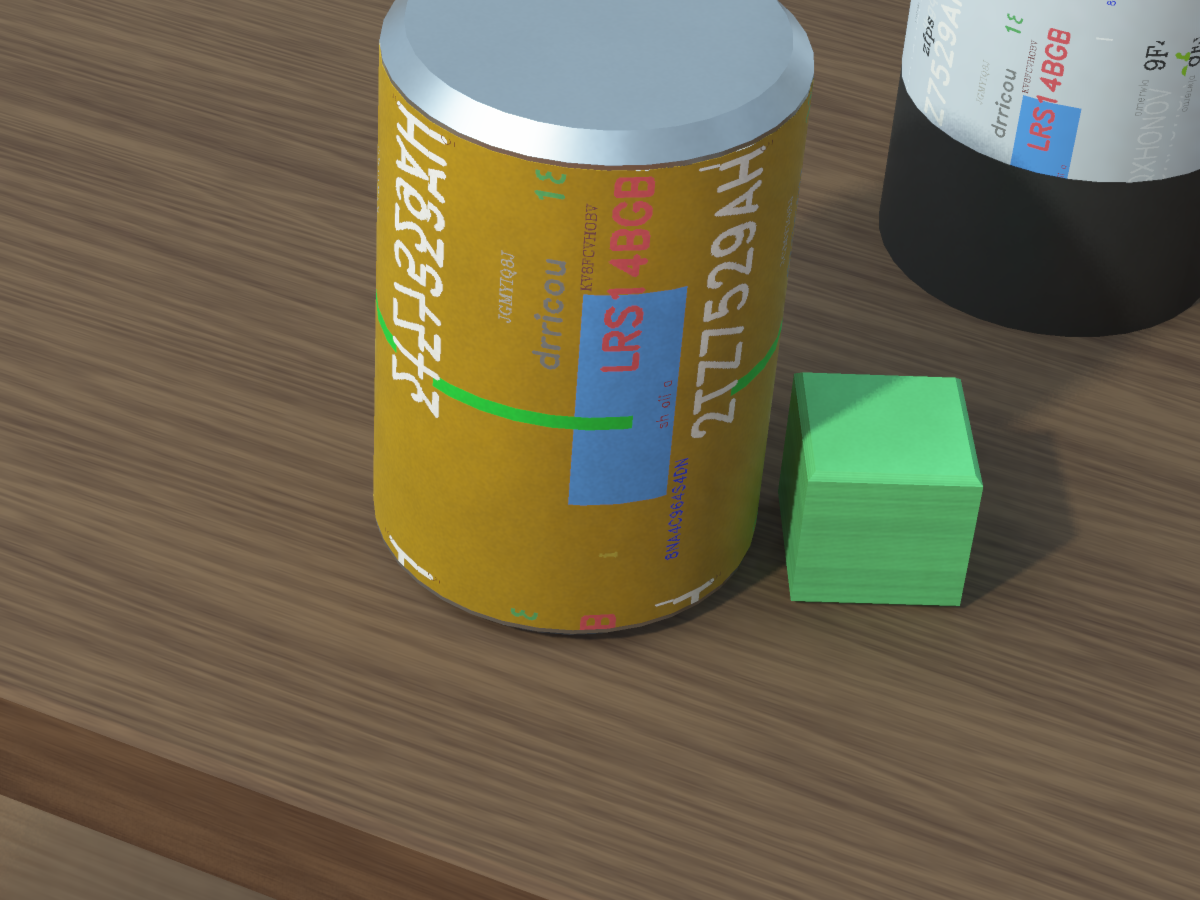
Depth-wise, of the cube at column 878, row 489 and the point at column 379, row 7, the nearer is the cube at column 878, row 489.
Depth-wise, of the can at column 581, row 297 and the point at column 789, row 442, the nearer is the can at column 581, row 297.
Depth-wise, of the point at column 881, row 224 and the point at column 726, row 136, the nearer is the point at column 726, row 136.
